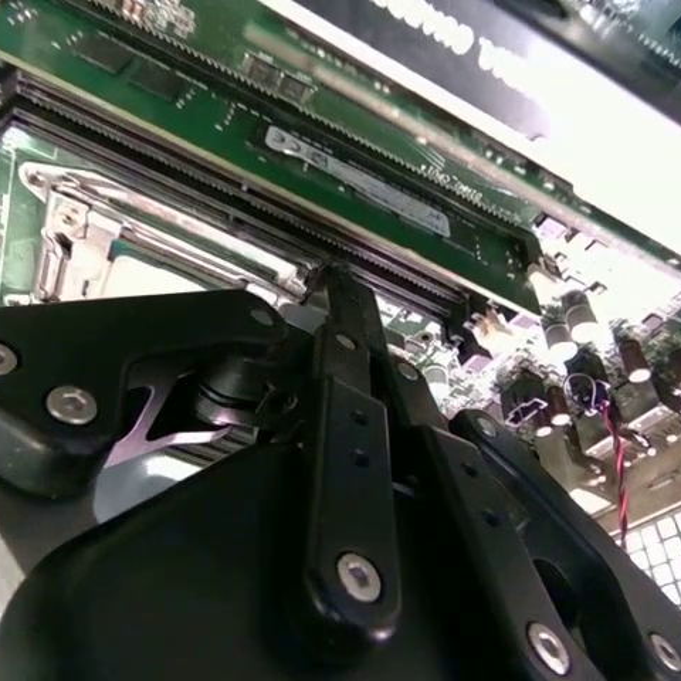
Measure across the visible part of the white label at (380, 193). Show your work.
True size ≈ 4.8 cm
Opposite edges: (267, 133), (450, 230)
Size in the image = √((450 - 267)² + (230 - 133)²) = 207 px
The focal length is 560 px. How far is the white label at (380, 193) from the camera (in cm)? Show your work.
Depth = focal length · true size / size in the image = 560 · 4.8 / 207 = 13.0 cm
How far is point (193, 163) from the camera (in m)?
0.145
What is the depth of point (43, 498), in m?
0.073
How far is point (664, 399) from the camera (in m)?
0.174
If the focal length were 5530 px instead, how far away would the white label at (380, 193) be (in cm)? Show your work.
Depth = focal length · true size / size in the image = 5530 · 4.8 / 207 = 128.2 cm
